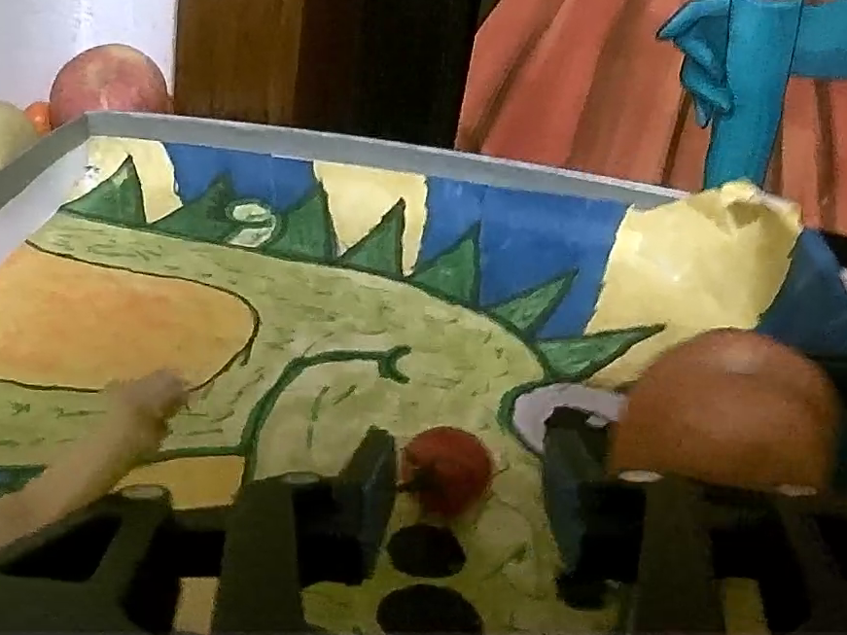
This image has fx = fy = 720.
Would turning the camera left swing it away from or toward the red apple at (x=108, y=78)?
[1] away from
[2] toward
[2] toward
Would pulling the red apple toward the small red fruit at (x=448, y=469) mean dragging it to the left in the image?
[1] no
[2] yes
[1] no
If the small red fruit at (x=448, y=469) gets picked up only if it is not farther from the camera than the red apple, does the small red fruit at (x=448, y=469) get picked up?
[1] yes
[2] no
[1] yes
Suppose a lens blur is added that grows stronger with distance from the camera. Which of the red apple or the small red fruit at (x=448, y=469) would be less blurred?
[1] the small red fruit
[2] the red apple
[1] the small red fruit
